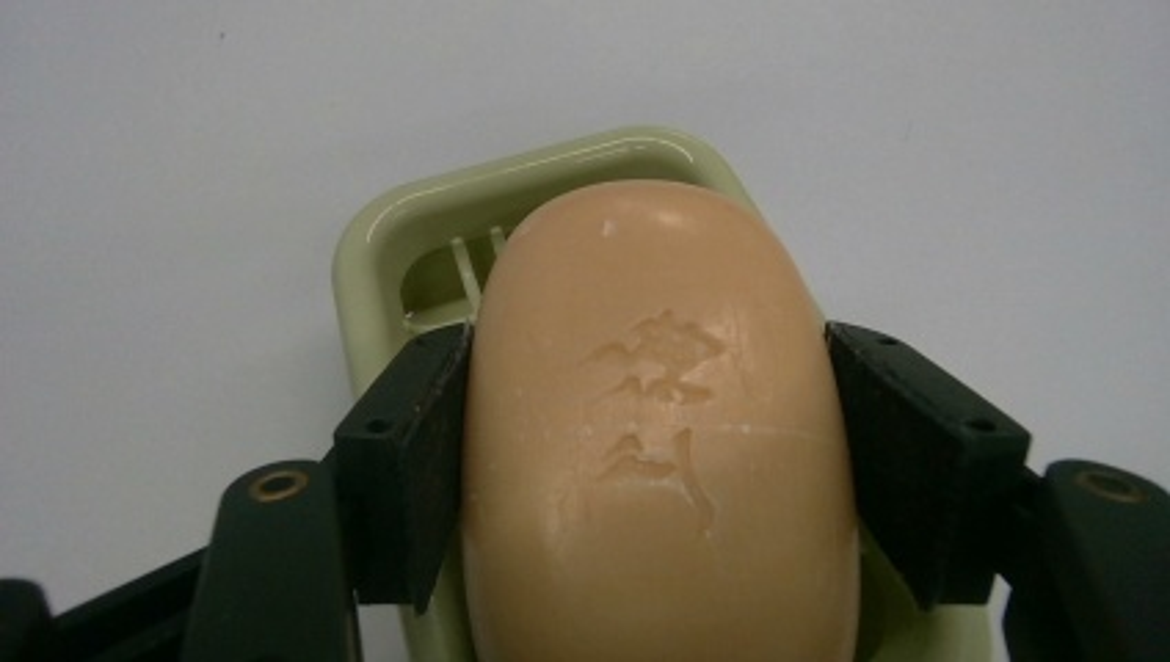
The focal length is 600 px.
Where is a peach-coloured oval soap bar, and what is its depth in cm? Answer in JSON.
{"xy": [660, 519], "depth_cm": 7.0}
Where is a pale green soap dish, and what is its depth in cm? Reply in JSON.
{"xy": [423, 238], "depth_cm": 12.8}
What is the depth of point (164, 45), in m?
0.190
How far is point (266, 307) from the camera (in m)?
0.149
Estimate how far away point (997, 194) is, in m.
0.166
